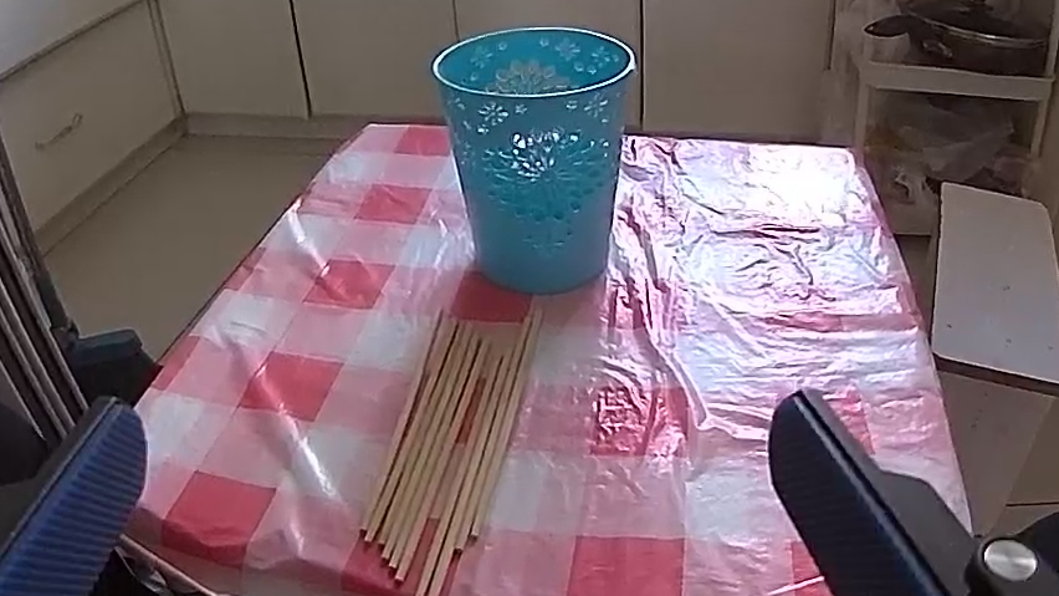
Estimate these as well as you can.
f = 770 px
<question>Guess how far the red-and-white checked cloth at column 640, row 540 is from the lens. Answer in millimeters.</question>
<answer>Depth: 358 millimeters.</answer>
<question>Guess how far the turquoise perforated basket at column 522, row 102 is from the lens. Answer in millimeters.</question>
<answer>Depth: 471 millimeters.</answer>
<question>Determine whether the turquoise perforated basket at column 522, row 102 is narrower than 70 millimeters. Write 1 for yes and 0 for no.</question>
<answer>0</answer>
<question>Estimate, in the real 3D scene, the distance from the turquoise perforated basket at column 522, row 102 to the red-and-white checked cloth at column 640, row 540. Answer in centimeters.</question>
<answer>My estimate is 26.6 centimeters.</answer>
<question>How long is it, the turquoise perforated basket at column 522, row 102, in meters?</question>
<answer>Roughly 0.198 meters at its longest.</answer>
